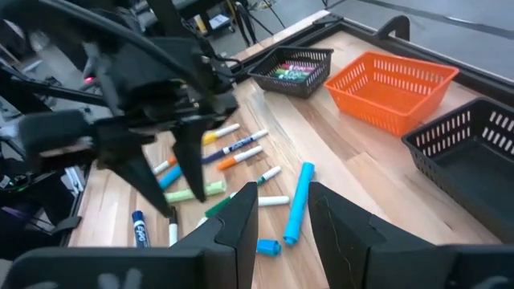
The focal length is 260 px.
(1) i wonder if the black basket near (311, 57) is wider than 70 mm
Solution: Yes.
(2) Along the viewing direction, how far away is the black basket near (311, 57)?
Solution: Approximately 552 mm.
